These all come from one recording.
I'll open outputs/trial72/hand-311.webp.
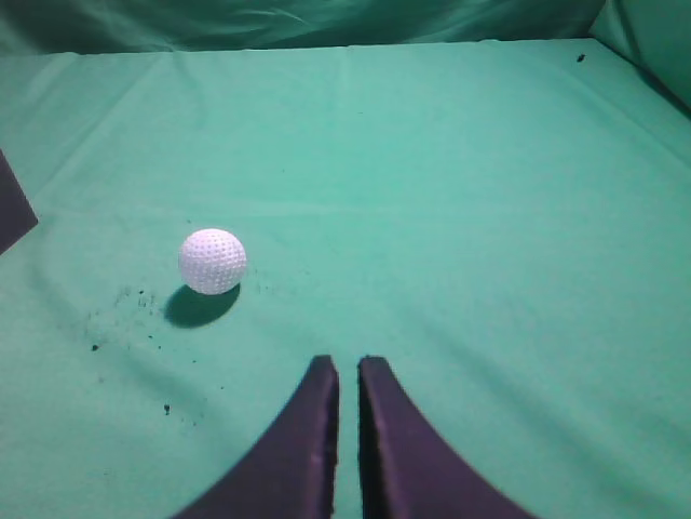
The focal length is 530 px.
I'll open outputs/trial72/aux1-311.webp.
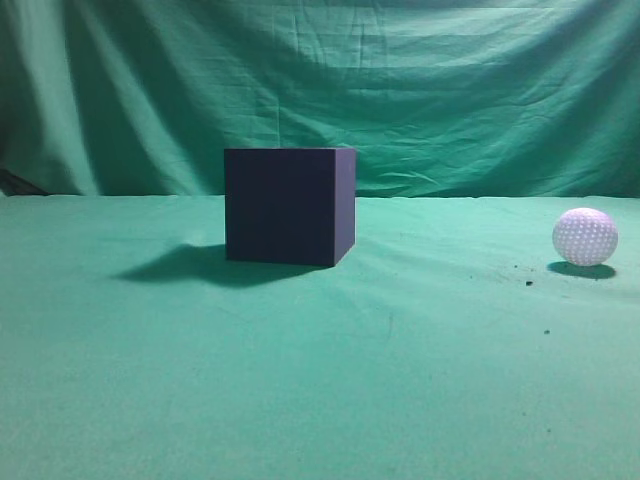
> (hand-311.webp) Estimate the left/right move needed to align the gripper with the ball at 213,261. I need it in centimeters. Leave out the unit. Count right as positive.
-7.1
